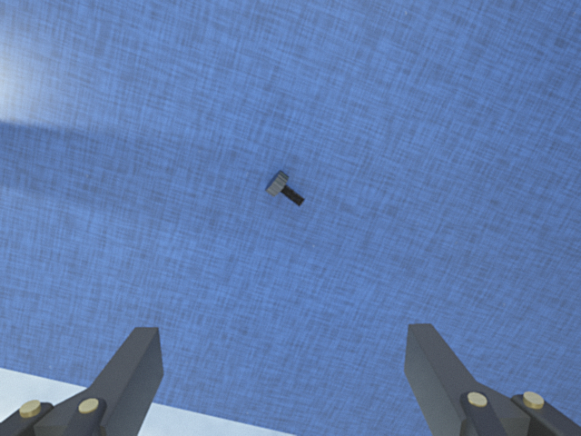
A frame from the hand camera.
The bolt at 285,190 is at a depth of 35.7 cm.
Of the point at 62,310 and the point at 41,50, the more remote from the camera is the point at 62,310.
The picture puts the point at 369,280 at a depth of 40.8 cm.
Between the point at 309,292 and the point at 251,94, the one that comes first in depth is the point at 251,94.
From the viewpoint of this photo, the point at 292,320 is 41.9 cm away.
